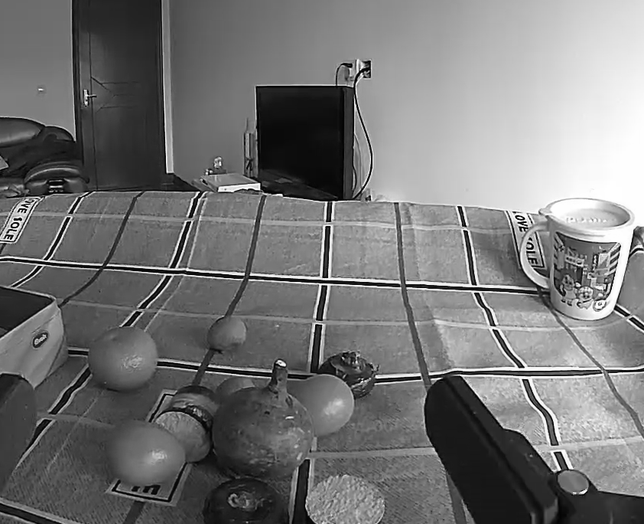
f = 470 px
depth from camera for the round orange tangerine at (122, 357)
Approximately 27.1 cm.
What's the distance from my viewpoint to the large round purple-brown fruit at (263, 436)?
Depth: 20.6 cm.
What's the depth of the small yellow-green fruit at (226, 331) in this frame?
Roughly 33.5 cm from the viewpoint.
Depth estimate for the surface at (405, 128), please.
Close to 163.4 cm.
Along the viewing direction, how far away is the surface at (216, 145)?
The depth is 329.3 cm.
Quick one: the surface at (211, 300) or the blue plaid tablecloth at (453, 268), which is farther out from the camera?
The blue plaid tablecloth at (453, 268) is deeper.
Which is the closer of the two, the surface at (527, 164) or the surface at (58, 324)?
The surface at (58, 324) is in front.
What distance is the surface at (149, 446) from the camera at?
20.2 cm, roughly.
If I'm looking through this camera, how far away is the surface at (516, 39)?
Roughly 115.2 cm.
